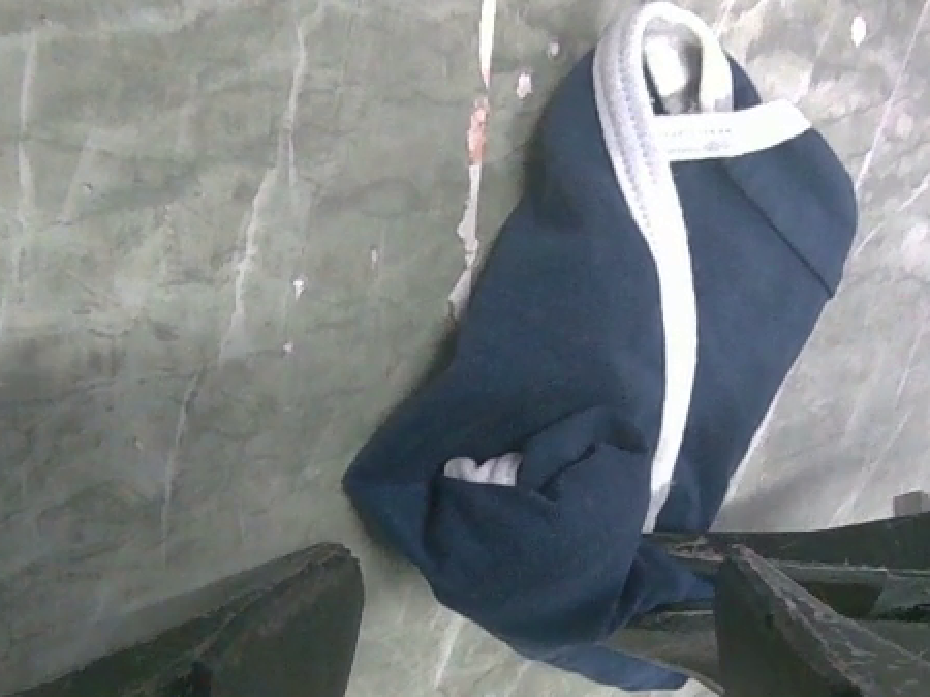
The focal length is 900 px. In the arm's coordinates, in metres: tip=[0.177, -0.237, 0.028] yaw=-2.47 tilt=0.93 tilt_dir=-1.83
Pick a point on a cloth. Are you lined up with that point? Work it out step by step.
Cloth: pixel (567, 445)
Where the gripper would land if lowered straight down: (507, 548)
Offset right in the picture ≈ 0.013 m
Offset up in the picture ≈ 0.015 m
Picture right, in the arm's axes = (cos(yaw), sin(yaw)) = (cos(-2.47), sin(-2.47)) = (-0.783, -0.622)
Picture up, in the arm's axes = (-sin(yaw), cos(yaw)) = (0.622, -0.783)
Move = offset right × picture right + offset up × picture up = 0.013 × (-0.783, -0.622) + 0.015 × (0.622, -0.783) = (-0.001, -0.020) m
Goal = tip + move = (0.177, -0.237) + (-0.001, -0.020) = (0.176, -0.257) m
Length of the move = √((-0.001)² + (-0.020)²) = 0.02002 m
Lined up (within 0.02 m)? 0.02002 ≥ 0.02, so no
